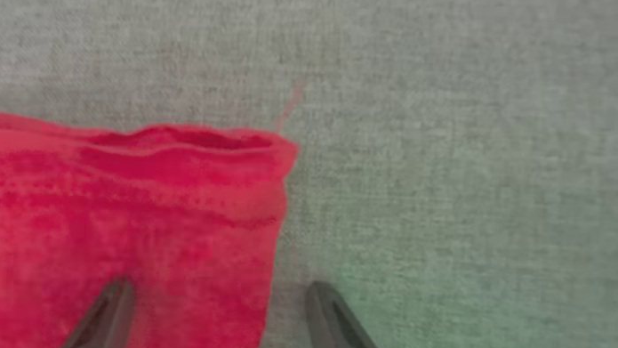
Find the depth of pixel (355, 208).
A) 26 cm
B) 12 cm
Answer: B
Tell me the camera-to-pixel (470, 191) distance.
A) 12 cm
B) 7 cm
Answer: A
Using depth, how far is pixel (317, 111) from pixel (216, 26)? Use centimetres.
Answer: 4 cm
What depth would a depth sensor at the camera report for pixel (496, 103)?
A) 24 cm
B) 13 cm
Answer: B
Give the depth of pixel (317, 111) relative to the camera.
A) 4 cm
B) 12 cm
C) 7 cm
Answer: B
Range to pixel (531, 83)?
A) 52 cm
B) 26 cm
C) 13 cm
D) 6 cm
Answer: C
